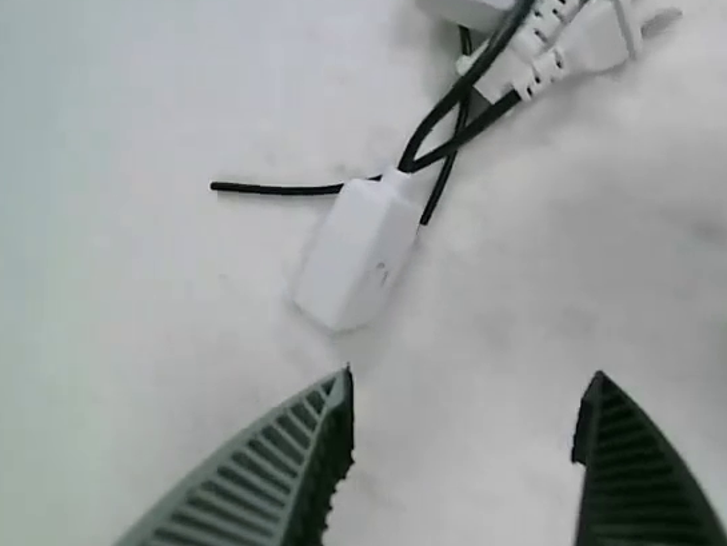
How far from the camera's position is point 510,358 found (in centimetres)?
20.2

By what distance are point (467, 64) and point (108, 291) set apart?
183 millimetres

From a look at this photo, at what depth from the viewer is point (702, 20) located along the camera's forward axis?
0.176 metres

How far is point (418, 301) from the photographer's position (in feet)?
0.704

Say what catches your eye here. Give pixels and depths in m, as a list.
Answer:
- white outlet socket (359, 251): 0.191 m

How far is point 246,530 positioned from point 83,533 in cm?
24.1

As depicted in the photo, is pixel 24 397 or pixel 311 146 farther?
pixel 24 397

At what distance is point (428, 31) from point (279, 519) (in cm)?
17.4

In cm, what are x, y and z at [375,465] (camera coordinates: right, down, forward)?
(0.5, 7.2, 22.4)

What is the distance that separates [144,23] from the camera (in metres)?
0.256

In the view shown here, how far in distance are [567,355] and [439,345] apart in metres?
0.044

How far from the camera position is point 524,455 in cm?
20.2

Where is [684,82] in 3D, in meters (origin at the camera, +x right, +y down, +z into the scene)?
(0.096, -0.057, 0.178)

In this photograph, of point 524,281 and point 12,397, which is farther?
point 12,397

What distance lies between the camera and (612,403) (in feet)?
0.348

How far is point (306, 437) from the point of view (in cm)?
10.2

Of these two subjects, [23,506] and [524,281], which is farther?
[23,506]

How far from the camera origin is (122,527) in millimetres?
272
